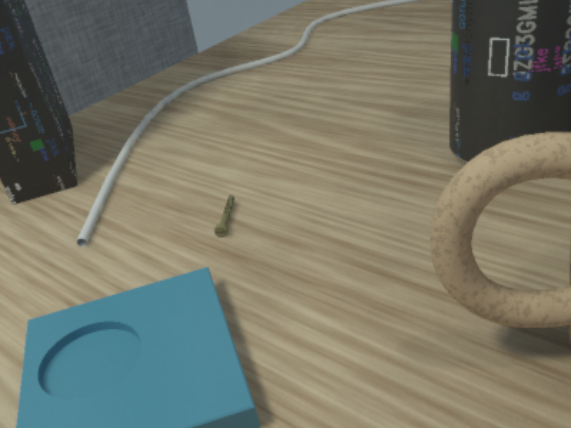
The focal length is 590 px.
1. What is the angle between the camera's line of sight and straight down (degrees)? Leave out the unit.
58
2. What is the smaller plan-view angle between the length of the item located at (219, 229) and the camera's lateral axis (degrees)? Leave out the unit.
85
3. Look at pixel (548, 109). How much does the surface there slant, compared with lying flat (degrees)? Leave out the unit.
90
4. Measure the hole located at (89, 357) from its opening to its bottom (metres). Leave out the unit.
0.004
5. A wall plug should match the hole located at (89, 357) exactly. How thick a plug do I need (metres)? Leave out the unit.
0.033
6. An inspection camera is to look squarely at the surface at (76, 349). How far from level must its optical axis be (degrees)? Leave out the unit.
89
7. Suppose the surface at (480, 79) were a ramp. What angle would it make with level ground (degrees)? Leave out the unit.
90
